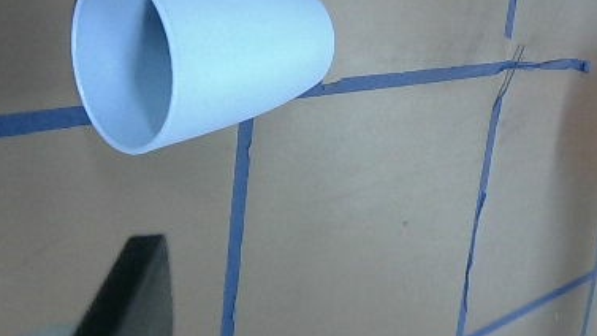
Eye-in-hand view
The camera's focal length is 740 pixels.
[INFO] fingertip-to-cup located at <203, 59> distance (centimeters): 15.3
